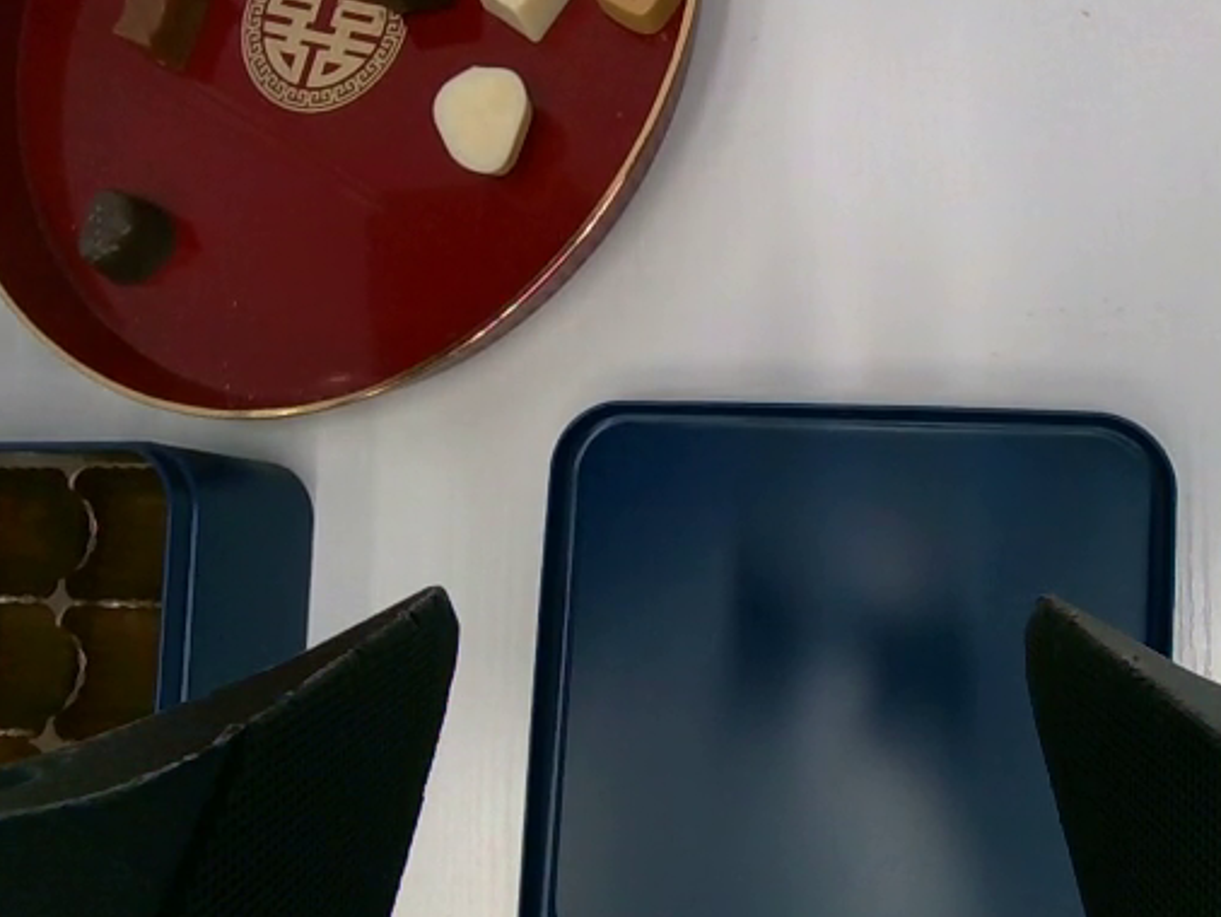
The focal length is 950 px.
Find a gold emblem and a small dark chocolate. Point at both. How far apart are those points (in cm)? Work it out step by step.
Gold emblem: at (319, 47), depth ≈ 33.9 cm
Small dark chocolate: at (126, 235), depth ≈ 33.5 cm
Gap in the image plane ≈ 9.7 cm
Depth gap = 33.9 - 33.5 = 0.4 cm
Distance = √(gap in the image plane² + depth gap²) = √(9.7² + 0.4²) = 9.7 cm
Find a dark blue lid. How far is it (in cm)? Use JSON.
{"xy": [795, 833], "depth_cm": 28.3}
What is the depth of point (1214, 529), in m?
0.264
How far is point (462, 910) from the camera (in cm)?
30.6
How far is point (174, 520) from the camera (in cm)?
27.4
